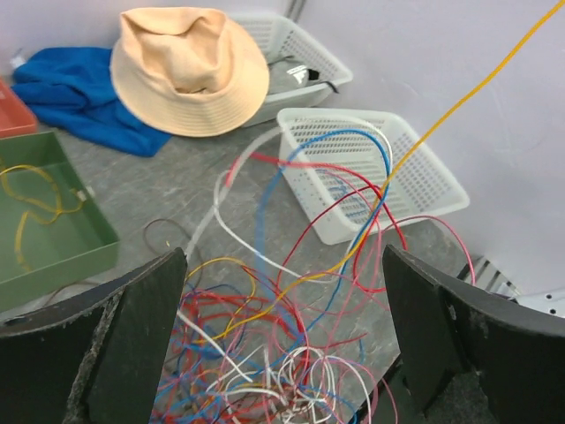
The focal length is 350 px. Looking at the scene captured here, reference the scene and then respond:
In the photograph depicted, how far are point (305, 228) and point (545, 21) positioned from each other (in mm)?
520

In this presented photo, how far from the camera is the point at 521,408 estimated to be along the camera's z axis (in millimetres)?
65

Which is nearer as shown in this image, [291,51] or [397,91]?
[397,91]

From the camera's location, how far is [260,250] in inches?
20.85

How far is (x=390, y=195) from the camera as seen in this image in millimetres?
748

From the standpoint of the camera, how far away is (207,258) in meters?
0.484

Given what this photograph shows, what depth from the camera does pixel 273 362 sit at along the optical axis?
1.408 ft

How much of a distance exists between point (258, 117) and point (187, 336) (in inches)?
16.70

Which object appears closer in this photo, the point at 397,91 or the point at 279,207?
the point at 279,207

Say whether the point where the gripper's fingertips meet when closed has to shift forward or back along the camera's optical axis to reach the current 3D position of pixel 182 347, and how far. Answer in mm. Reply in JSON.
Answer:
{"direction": "forward", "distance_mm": 248}

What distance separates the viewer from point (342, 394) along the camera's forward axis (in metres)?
0.441

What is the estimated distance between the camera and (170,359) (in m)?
0.385

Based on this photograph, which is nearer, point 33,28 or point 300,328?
point 300,328

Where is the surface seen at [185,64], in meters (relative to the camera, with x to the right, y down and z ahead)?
(-0.156, -0.229, 0.528)

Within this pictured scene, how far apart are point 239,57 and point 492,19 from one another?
45.5cm

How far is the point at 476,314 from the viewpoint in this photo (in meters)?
0.077

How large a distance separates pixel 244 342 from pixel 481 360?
393 mm

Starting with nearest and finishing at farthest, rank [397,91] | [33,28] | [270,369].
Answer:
[270,369] → [33,28] → [397,91]

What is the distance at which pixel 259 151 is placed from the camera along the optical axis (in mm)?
667

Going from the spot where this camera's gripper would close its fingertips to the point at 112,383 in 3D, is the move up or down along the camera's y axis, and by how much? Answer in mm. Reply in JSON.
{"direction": "down", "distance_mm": 25}

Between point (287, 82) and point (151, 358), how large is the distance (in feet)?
2.159

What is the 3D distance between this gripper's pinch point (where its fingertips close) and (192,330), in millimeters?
313

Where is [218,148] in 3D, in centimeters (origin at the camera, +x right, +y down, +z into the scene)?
(-12.5, -11.7, 62.7)

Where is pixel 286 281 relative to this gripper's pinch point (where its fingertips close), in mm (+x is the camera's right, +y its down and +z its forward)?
(0, 82, 365)

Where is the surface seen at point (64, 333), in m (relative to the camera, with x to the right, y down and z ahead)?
(-0.045, 0.024, 0.069)

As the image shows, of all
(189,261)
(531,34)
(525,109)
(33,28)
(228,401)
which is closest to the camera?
(228,401)

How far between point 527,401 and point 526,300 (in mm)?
451
